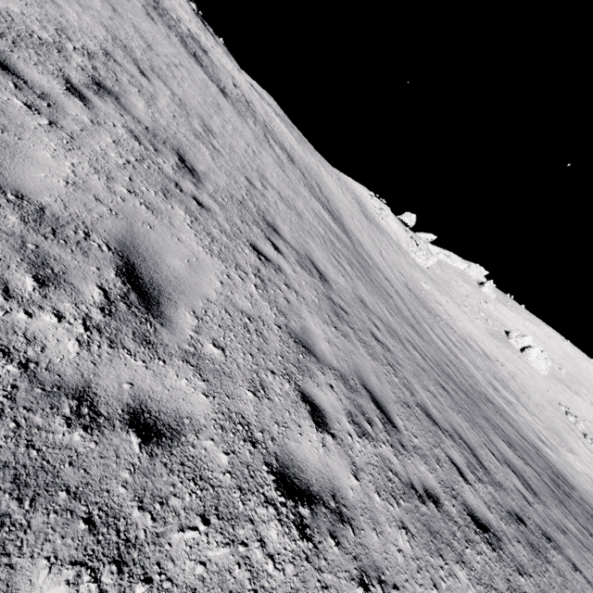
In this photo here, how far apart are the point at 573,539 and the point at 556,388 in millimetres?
45583

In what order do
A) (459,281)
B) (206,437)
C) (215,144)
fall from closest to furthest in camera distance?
1. (206,437)
2. (215,144)
3. (459,281)

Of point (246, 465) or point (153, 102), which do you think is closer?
point (246, 465)

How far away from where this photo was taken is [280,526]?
2.19 meters

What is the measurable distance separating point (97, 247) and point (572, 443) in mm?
45383

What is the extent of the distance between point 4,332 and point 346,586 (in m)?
2.93

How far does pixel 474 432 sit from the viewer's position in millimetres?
8898

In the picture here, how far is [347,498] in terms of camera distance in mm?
2926

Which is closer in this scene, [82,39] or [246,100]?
[82,39]

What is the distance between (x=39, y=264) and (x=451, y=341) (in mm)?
31393

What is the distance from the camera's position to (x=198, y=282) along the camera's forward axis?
356cm

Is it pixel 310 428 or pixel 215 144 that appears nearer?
pixel 310 428

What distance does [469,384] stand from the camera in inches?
640

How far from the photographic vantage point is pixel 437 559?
10.8ft

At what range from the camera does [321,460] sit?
303 cm

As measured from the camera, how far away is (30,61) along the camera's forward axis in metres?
4.10

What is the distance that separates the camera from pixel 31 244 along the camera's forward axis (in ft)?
7.44

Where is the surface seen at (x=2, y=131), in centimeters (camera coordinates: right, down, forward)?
(-281, -158, 283)

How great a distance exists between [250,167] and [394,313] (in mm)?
8403

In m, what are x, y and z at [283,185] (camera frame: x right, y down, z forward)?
(-0.53, -4.69, 12.56)

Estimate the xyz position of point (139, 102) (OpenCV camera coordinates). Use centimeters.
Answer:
(-332, -410, 627)

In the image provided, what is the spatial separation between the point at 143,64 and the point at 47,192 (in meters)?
7.97

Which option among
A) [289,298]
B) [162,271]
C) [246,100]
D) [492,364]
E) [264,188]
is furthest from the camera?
[492,364]
